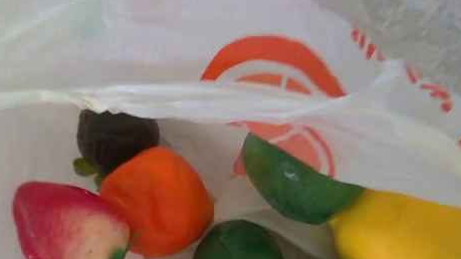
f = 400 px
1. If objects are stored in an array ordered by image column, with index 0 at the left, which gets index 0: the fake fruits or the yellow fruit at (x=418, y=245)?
the fake fruits
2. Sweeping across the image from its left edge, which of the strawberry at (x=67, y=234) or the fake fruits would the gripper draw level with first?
the strawberry
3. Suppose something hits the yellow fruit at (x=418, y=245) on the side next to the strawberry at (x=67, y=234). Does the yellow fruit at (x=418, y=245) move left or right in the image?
right
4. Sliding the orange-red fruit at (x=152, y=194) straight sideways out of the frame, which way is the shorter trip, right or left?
left
